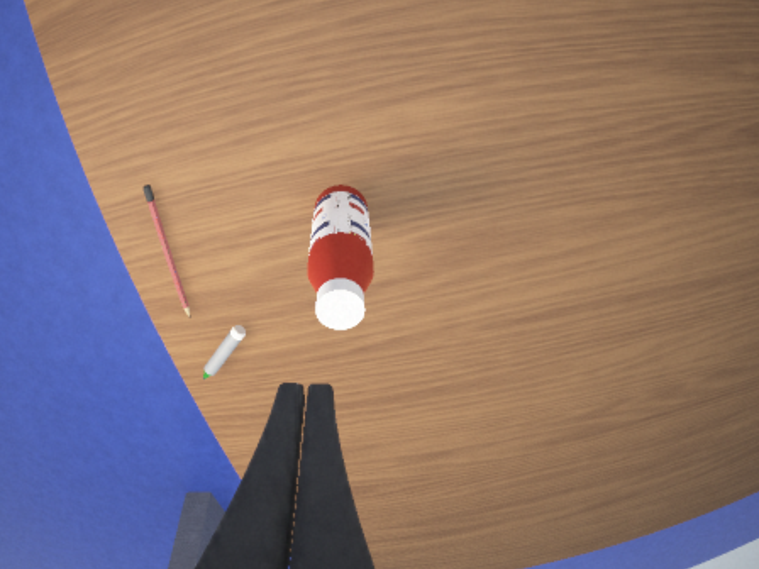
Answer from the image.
Right now, the bottle at (341, 256) is 8.2 inches from the gripper tips.
The lateral shift required before the jaws line up with the marker at (224, 351) is 4.4 inches left.
The distance from the camera to the pencil at (165, 246) is 17.4 inches.
